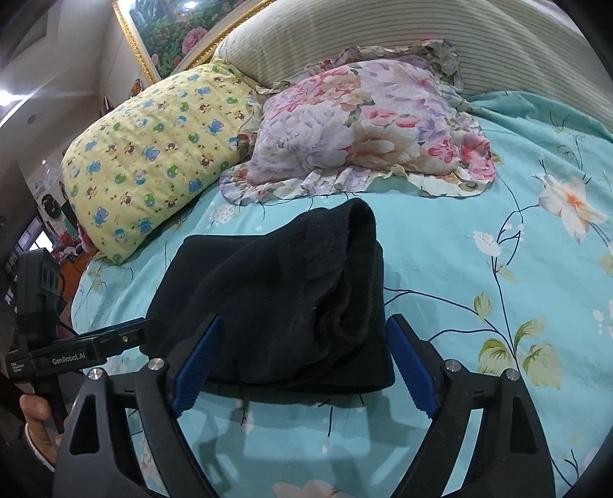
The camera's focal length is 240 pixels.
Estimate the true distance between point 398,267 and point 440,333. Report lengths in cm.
7.6 cm
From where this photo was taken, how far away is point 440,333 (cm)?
15.0 cm
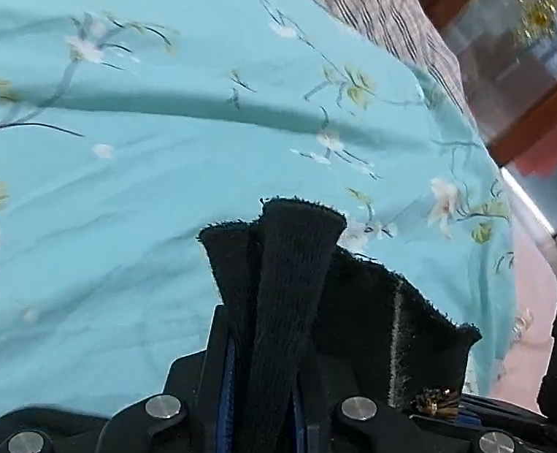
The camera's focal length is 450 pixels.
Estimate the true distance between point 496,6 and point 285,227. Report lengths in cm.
224.6 cm
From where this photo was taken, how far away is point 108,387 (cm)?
19.3 cm
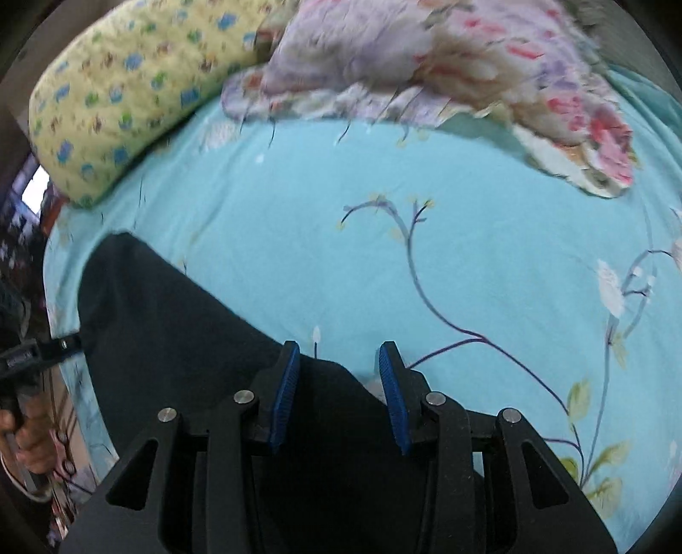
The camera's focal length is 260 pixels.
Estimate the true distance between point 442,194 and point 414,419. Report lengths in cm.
13.0 cm
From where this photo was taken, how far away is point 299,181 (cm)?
18.9 cm
